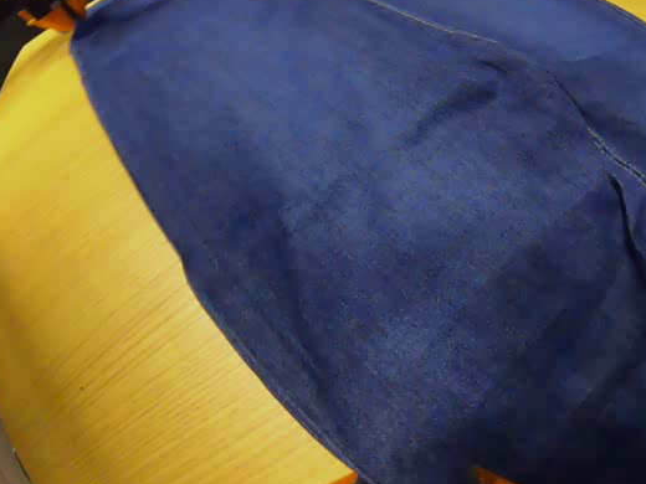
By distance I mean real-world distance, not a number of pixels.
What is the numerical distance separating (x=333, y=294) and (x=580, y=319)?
9.7 cm

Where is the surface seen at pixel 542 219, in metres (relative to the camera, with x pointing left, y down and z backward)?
(-0.085, -0.013, -0.142)

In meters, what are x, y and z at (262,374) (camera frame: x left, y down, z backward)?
(0.024, 0.056, -0.145)

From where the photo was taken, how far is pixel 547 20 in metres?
0.201

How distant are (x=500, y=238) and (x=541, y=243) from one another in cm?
1.7

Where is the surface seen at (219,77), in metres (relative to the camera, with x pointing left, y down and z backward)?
(0.061, -0.104, -0.202)

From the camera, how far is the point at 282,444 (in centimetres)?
13.4

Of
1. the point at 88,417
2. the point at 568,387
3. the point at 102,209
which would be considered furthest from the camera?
the point at 102,209

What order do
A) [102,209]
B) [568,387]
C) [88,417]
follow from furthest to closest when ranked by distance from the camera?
[102,209] > [88,417] > [568,387]

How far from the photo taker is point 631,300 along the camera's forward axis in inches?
4.92

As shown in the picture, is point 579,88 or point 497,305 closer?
point 497,305

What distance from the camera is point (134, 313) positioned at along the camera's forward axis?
0.166 meters

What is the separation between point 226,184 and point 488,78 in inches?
5.43

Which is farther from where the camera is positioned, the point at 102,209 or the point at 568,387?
the point at 102,209

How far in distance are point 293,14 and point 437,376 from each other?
25.4 centimetres

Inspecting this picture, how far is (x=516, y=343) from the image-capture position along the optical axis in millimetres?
130

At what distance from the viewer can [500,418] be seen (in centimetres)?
12.0

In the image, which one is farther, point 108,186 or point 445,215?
point 108,186

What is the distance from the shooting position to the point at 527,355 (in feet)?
0.418

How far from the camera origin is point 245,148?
186mm

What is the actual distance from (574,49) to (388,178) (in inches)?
6.41

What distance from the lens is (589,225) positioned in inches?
5.41

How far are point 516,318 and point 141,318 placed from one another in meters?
0.156
